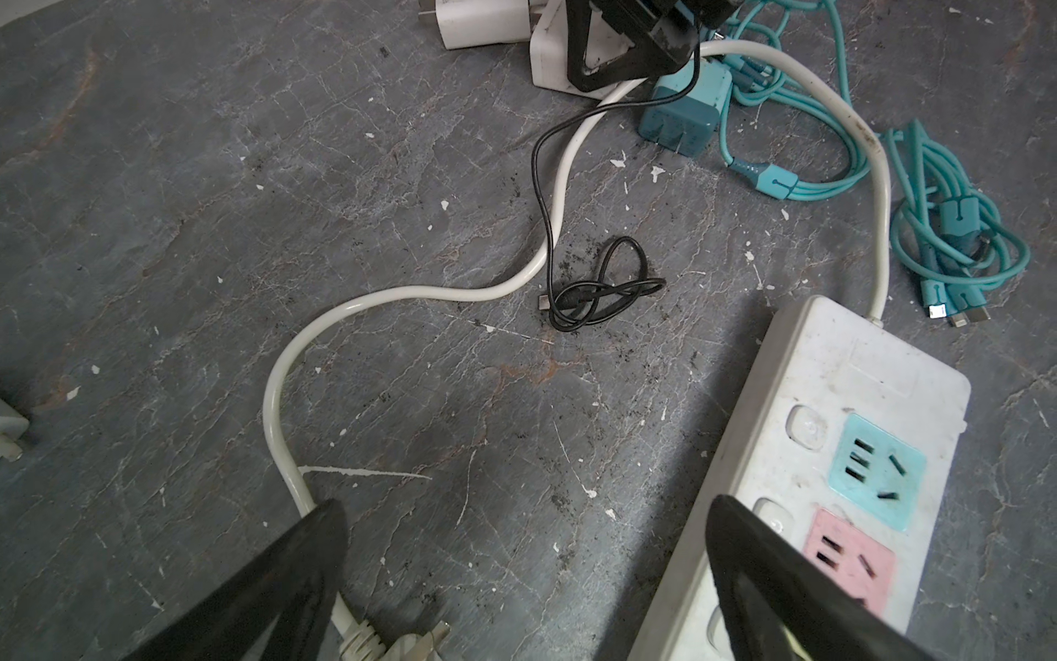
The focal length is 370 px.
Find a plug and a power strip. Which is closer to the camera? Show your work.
Plug: pixel (772, 180), depth ≈ 21.8 cm
Power strip: pixel (834, 453), depth ≈ 16.1 cm
Comparison: 16.1 < 21.8
Answer: power strip
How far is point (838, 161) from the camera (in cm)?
23.6
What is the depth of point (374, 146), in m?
0.236
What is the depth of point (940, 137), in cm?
24.2
